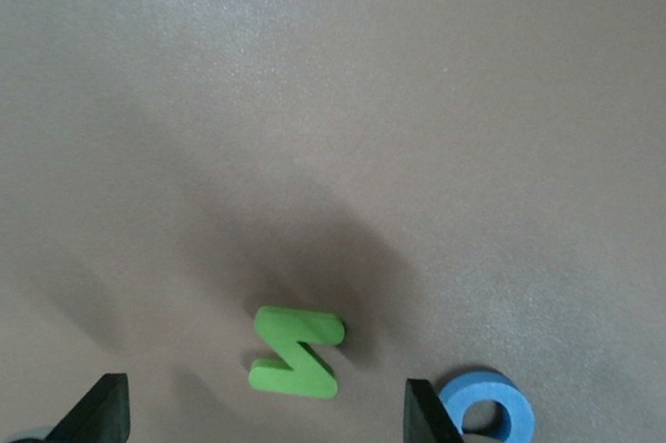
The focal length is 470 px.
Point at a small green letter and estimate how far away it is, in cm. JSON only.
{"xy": [302, 374], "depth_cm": 16.8}
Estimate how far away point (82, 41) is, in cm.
16.1
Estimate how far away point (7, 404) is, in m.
0.185
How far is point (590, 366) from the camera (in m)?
0.168
